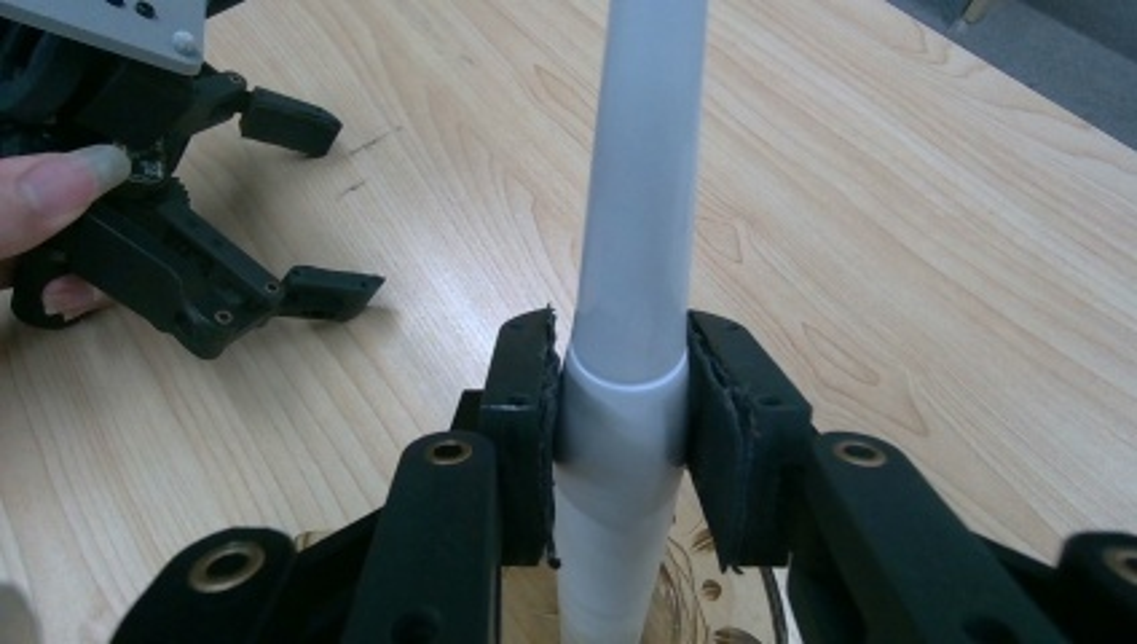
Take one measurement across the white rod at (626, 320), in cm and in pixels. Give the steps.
Actual size ≈ 1.6 cm
Edges: (574, 317), (684, 324)
Size in the image = sqrt((684 - 574)^2 + (324 - 317)^2) = 110 px
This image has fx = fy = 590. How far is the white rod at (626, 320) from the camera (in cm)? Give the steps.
Distance from the camera = focal length * actual size / size in the image = 590 * 1.6 / 110 = 8.6 cm
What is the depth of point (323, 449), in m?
0.23
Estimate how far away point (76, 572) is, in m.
0.21
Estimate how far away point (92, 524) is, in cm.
21.6
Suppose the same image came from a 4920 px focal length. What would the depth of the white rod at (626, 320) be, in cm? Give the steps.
Distance from the camera = focal length * actual size / size in the image = 4920 * 1.6 / 110 = 71.6 cm
